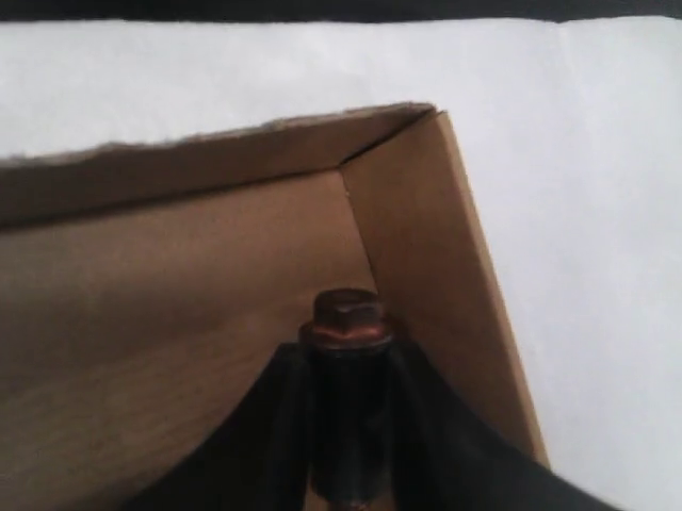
| sensor-to-cardboard box at (426, 244) distance | 5.5 in |
| 3D dist the cardboard box at (426, 244) to point (313, 85) | 2.7 in |
| point (228, 106) z distance from camera | 6.2 in |
| point (618, 259) depth | 9.4 in |
| point (279, 490)–point (618, 259) distance | 8.6 in |
| foreground pick, point (145, 133) vs point (313, 85) | point (145, 133) |
